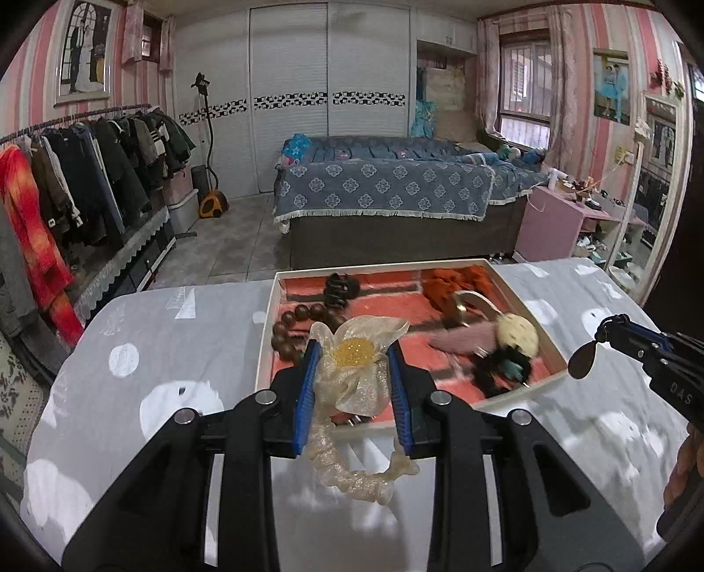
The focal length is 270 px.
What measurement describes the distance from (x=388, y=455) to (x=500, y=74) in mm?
3851

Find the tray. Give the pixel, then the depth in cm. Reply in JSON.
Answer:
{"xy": [263, 348], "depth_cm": 27.0}

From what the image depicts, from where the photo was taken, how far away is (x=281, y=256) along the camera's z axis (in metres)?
1.962

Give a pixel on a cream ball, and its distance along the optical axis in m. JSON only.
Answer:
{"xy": [517, 337], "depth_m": 0.255}

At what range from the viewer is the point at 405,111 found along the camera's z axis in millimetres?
2908

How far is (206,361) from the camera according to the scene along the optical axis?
0.280 meters

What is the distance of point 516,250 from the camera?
6.031 ft

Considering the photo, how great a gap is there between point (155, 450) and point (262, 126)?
3.453m

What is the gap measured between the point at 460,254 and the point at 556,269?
4.669ft

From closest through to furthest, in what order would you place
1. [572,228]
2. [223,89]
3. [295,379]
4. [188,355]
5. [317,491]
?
[295,379] → [317,491] → [188,355] → [572,228] → [223,89]

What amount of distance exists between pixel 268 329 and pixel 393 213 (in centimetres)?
132.8

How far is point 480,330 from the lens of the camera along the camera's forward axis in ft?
0.936

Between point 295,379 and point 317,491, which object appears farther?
point 317,491

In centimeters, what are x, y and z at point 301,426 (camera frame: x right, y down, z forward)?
(-1.5, 4.3, 7.1)

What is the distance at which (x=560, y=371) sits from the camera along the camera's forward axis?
23.2 centimetres

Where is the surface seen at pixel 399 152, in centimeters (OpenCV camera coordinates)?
(50.5, -135.5, 263.0)

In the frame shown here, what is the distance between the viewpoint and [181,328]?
1.054ft

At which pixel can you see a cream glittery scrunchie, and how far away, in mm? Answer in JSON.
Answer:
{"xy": [352, 357], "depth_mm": 117}

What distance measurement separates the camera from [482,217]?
1.612m

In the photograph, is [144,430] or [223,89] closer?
[144,430]
